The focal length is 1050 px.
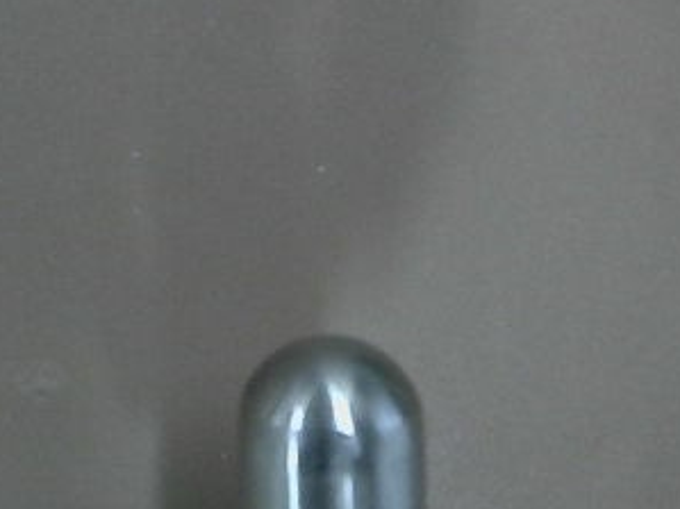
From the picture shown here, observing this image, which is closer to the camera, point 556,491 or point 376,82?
point 376,82

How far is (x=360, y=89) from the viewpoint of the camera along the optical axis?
0.673ft

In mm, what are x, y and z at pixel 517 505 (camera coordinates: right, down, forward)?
(37, 52, 229)

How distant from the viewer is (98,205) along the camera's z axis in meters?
0.201

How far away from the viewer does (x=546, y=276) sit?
0.220 m

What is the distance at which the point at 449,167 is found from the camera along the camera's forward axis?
0.211 metres

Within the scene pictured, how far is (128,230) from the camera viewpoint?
203 millimetres

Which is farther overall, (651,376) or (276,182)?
(651,376)

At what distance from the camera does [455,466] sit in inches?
8.87

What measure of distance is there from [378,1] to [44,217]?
77 mm

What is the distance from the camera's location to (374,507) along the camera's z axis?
0.188m

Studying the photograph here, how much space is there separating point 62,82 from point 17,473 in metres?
0.079

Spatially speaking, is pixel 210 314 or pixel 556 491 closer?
pixel 210 314

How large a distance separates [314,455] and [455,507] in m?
0.051

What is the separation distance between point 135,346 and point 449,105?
78mm

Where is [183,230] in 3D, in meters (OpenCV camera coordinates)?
(-0.031, -0.005, 0.205)

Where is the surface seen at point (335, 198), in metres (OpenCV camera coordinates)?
(-0.001, -0.011, 0.209)

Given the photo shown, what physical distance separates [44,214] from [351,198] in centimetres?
6.0

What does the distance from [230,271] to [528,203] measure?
0.061m

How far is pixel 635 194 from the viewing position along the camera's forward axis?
21.9 cm

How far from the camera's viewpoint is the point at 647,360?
22.7 cm
